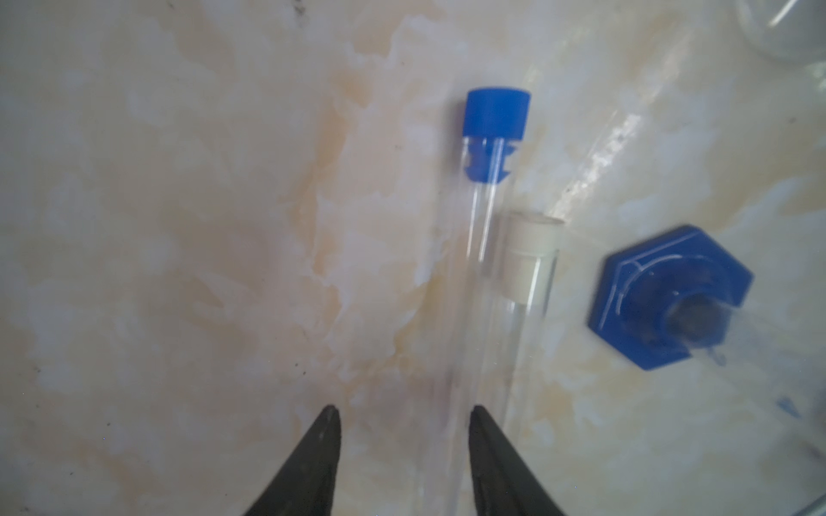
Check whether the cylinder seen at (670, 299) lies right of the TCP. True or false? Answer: True
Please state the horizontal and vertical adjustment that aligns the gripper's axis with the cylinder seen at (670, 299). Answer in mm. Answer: Right 77 mm, then up 41 mm
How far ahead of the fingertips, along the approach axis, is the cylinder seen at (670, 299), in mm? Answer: 6 mm
